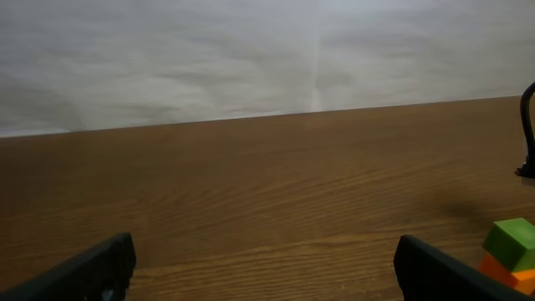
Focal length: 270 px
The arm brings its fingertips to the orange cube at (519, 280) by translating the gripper 0.20 m right, 0.11 m down and 0.08 m forward.
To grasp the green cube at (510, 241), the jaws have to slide right.
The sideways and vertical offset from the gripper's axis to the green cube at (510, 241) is 0.19 m right and 0.08 m down.
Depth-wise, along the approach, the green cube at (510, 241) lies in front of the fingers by 0.09 m.
